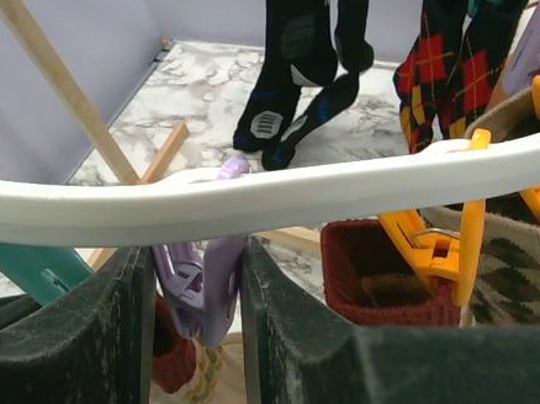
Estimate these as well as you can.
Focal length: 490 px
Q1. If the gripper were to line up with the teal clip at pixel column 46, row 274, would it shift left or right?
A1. left

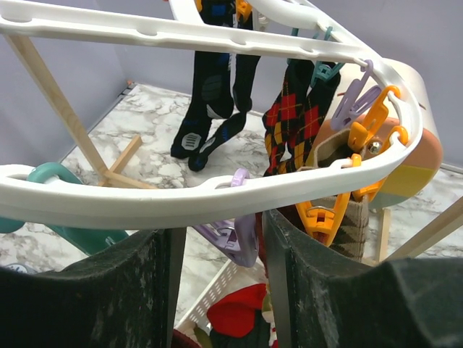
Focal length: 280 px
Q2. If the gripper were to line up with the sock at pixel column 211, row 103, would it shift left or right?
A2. left

